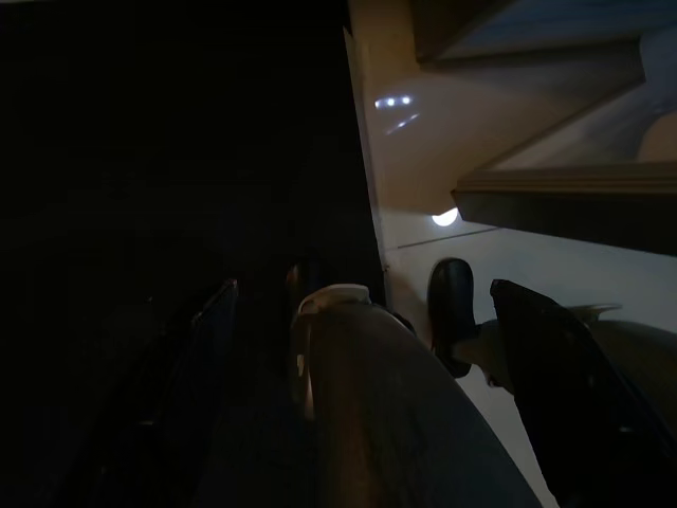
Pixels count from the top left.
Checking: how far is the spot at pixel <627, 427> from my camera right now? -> 6.5 centimetres
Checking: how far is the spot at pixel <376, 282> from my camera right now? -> 63.4 centimetres
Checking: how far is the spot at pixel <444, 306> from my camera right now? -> 65.2 centimetres
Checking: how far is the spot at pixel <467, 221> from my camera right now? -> 60.3 centimetres
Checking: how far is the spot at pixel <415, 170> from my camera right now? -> 62.5 centimetres
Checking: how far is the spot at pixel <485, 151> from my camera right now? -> 63.6 centimetres
